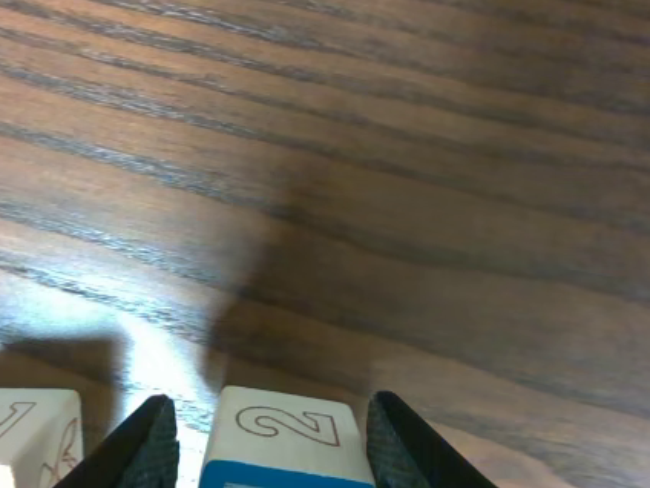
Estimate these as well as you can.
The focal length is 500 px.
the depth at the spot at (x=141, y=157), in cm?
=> 10.2 cm
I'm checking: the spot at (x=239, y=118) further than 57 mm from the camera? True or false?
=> true
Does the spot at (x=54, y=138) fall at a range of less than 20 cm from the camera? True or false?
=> true
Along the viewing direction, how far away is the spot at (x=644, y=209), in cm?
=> 11.5 cm
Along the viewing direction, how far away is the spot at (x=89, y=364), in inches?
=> 4.2 in
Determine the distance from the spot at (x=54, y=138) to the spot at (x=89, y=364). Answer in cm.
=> 5.0 cm
